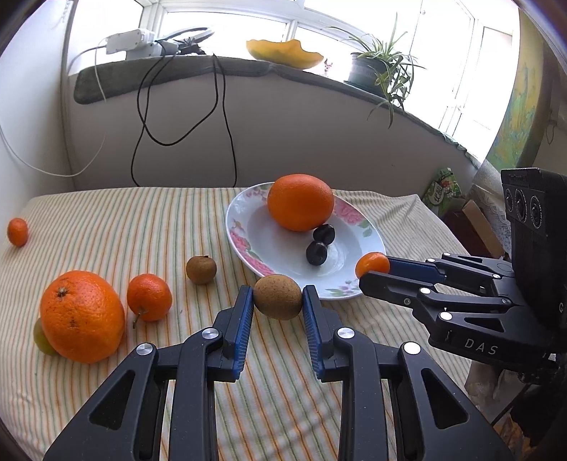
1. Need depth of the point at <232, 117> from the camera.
406 millimeters
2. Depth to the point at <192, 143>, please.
413 millimeters
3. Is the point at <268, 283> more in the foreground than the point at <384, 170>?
yes
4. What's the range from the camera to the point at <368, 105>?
462 millimeters
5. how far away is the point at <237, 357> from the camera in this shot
69 millimeters
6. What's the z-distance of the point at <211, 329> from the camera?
78 millimeters
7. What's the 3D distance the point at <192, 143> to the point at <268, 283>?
412 millimeters
